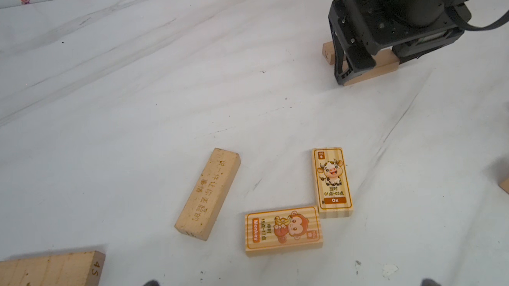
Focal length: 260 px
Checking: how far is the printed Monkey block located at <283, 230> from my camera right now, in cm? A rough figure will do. 20cm
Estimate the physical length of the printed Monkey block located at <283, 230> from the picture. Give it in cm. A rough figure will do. 6cm
